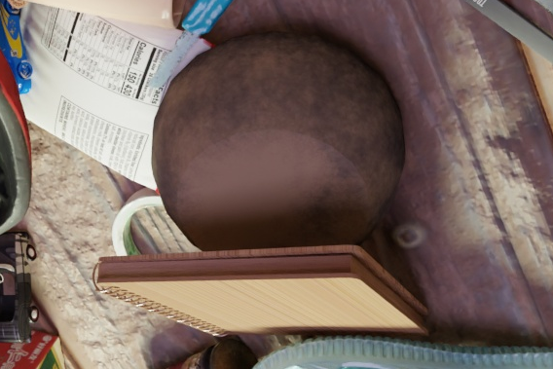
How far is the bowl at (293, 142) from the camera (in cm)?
56.0
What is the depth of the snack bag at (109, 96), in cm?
60.2
